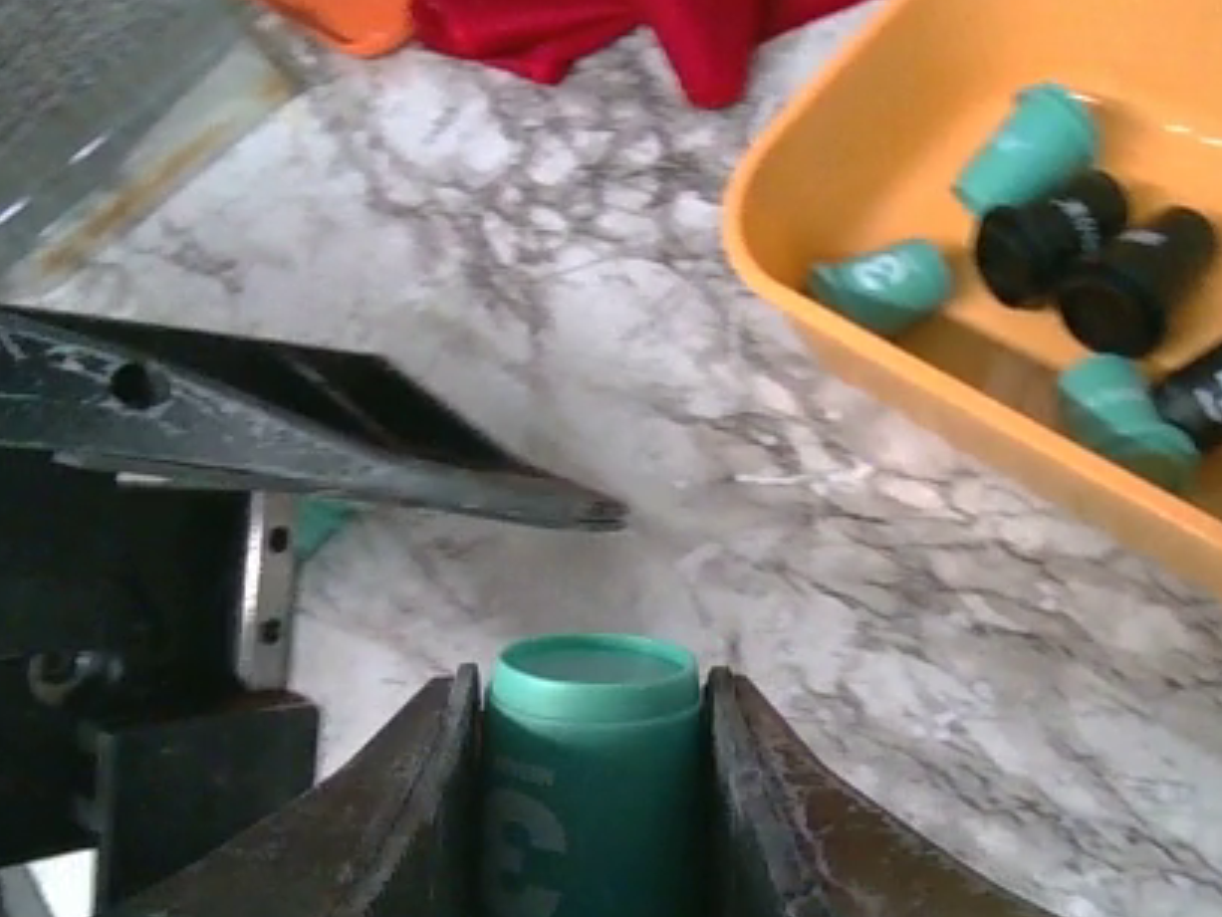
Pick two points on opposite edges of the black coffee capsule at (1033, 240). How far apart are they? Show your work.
True size ~ 4.8 cm
Opposite edges: (987, 282), (1107, 175)
Apparent size = sqrt((1107 - 987)**2 + (282 - 175)**2) = 161 px
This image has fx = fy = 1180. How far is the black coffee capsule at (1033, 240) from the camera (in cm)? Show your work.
Distance from the camera = focal length * true size / apparent size = 1180 * 4.8 / 161 = 35.2 cm
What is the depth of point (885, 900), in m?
0.079
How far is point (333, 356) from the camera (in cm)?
23.7
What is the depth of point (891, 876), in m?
0.084
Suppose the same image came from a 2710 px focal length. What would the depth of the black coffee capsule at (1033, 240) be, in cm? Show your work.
Distance from the camera = focal length * true size / apparent size = 2710 * 4.8 / 161 = 80.8 cm
